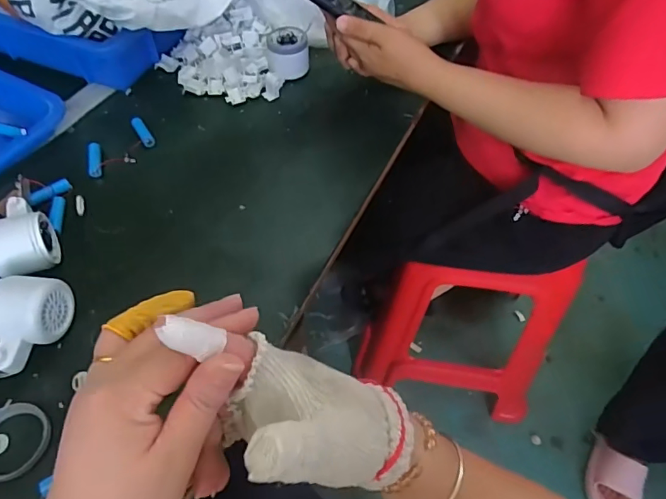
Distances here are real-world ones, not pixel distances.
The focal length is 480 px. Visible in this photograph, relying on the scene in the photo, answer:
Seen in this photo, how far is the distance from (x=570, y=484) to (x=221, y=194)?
100.7 centimetres

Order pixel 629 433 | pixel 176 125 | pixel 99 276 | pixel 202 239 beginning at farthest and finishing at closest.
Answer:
pixel 629 433
pixel 176 125
pixel 202 239
pixel 99 276

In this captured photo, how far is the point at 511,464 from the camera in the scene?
3.530 ft

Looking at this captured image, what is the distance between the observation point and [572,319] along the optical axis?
1214 millimetres

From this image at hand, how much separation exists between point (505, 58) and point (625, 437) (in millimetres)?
866

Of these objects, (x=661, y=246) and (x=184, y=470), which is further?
(x=661, y=246)

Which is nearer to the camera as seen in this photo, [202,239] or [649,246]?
[202,239]

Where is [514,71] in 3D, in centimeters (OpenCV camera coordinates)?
(21.9, -21.5, 57.4)

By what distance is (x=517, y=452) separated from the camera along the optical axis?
3.536ft

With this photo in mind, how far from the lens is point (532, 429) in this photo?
1094 mm

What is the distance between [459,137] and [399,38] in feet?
0.70

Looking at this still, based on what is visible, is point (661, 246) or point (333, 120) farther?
point (661, 246)

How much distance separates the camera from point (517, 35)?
53.2 cm

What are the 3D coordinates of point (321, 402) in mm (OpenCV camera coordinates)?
(-6, 83, 257)

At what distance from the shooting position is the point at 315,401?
0.842ft

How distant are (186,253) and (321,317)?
71.4cm

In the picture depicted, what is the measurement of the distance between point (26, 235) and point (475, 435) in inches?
39.48

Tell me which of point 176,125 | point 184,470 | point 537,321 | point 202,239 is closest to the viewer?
point 184,470

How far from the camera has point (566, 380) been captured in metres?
1.16

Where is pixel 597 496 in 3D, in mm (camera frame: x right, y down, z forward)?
(547, 510, 983)

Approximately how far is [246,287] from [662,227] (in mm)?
1389

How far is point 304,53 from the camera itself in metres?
0.68

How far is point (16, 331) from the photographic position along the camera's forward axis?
1.310 ft
